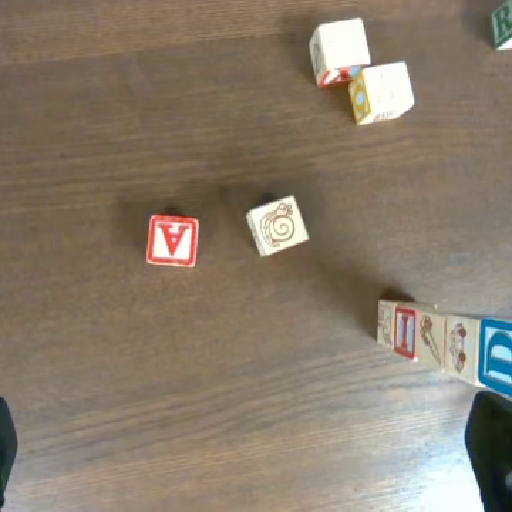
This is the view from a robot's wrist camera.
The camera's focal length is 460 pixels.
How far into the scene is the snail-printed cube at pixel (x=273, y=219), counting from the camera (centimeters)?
Estimated at 29.5cm.
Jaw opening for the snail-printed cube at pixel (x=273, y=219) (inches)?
It measures about 1.3in.
